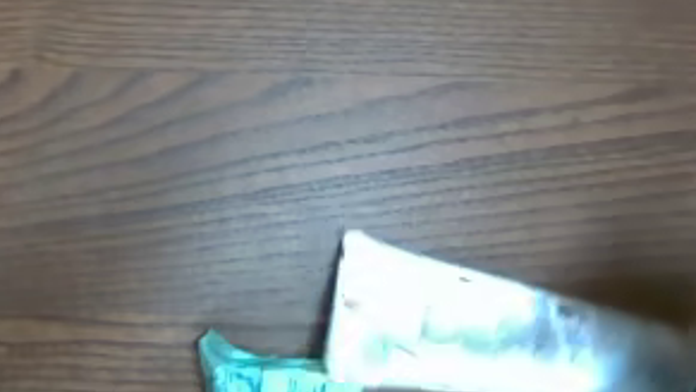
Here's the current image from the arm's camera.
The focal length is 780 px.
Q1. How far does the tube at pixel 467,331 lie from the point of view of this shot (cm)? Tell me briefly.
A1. Measured from the camera, the tube at pixel 467,331 is 39.4 cm away.

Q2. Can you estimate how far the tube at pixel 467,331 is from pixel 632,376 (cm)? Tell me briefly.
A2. From pixel 632,376 to the tube at pixel 467,331 it is 8.6 cm.

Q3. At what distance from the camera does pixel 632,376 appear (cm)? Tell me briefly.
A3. Seen from the camera, pixel 632,376 lies at a depth of 40.9 cm.

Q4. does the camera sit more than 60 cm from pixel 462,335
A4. No.

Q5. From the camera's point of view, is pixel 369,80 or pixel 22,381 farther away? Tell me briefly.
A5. Measured from the camera, the farther of pixel 22,381 and pixel 369,80 is pixel 369,80.

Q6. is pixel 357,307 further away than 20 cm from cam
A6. Yes.

